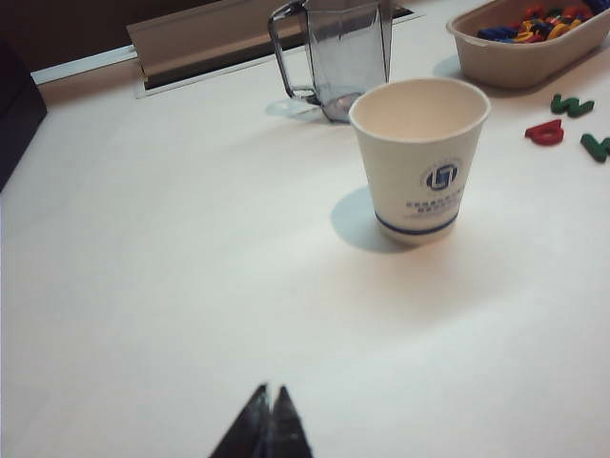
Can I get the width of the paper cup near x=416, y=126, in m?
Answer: 0.064 m, roughly.
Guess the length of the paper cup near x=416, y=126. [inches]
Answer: Looks like 3.8 in.
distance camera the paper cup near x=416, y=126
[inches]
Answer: Depth: 11.2 in.
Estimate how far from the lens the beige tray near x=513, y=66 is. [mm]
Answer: The depth is 383 mm.
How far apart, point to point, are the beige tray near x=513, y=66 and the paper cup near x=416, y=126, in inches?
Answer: Estimated: 6.5 in.
